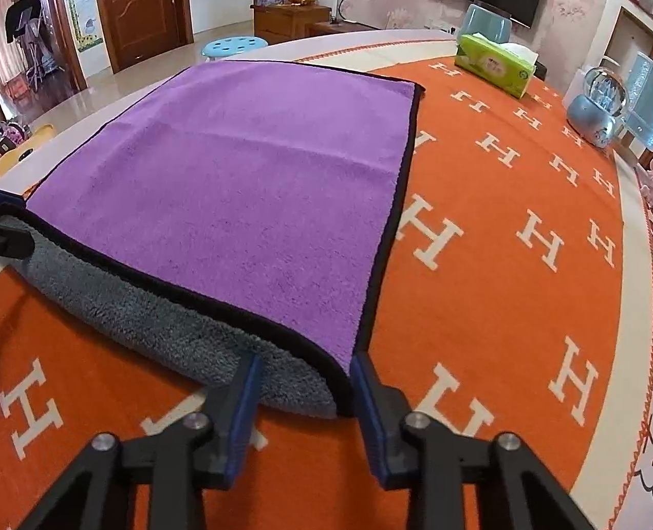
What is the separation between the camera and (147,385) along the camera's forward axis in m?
0.124

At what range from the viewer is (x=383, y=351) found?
0.490 ft

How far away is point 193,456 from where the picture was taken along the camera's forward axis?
62 mm

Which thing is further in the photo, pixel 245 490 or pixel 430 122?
pixel 430 122

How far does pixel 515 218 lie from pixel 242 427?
0.796 ft

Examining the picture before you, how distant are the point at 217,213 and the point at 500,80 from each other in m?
0.509

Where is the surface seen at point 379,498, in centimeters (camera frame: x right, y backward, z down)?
(2.5, -10.9, 10.2)

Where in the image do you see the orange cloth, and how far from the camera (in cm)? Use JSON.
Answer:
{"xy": [509, 244], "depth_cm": 20.3}

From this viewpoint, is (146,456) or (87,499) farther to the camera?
(146,456)

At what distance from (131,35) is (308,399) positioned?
3.515m

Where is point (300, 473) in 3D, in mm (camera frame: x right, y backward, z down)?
(-10, -113, 89)

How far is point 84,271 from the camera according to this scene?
12.8cm

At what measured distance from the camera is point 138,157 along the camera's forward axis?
0.206 m

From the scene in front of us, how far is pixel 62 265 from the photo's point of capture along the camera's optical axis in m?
0.129

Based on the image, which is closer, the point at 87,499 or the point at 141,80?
the point at 87,499

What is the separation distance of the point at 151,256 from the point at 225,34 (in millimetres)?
3636

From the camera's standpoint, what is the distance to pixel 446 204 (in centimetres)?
21.6

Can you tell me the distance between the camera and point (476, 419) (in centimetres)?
13.3
